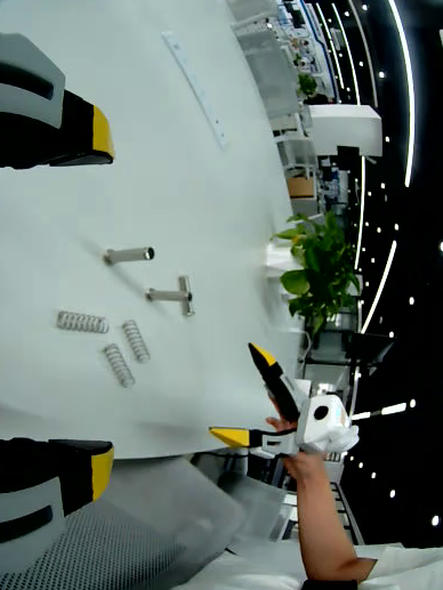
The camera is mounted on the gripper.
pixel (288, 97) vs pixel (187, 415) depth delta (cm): 41.8
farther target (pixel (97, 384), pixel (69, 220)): pixel (97, 384)
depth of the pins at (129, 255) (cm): 20.3
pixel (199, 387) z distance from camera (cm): 40.6
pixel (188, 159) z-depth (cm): 34.1
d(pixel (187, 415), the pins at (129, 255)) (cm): 30.0
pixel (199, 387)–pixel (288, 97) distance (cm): 118.0
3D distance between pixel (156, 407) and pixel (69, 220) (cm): 26.1
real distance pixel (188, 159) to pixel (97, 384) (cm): 34.3
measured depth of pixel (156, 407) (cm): 30.2
